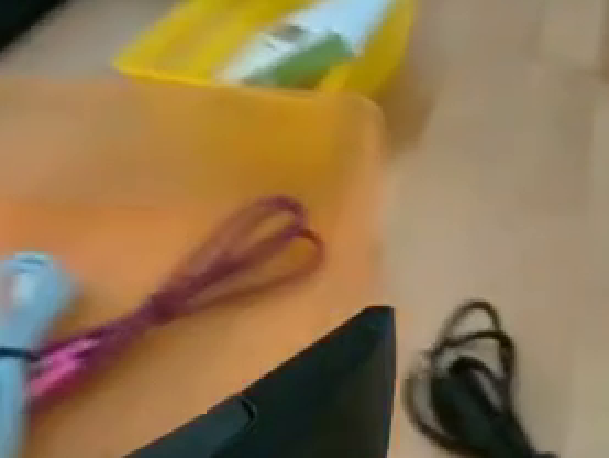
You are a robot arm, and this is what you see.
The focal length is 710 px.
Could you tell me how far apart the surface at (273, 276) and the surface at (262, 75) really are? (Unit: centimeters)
~10.6 cm

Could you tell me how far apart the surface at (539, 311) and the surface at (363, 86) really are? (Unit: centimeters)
~16.5 cm

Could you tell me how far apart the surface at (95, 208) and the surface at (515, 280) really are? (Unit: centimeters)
~20.8 cm

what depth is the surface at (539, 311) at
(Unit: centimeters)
~29.1 cm

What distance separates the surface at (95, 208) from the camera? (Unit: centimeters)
~37.8 cm

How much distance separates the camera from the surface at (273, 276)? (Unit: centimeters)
~32.6 cm

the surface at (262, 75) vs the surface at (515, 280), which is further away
the surface at (262, 75)

